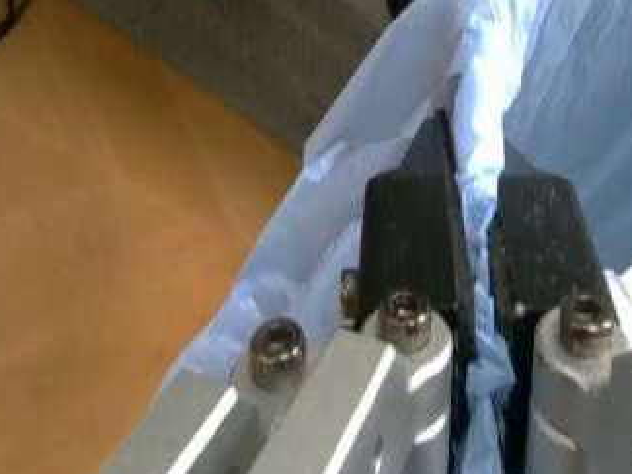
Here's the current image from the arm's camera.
Of the surface at 422,196 and the surface at 221,137, nearest the camera position is the surface at 422,196.
Given the surface at 613,43 and the surface at 49,176, the farther one from the lens is the surface at 49,176.
Looking at the surface at 61,291 and the surface at 162,20, the one further back is the surface at 162,20.
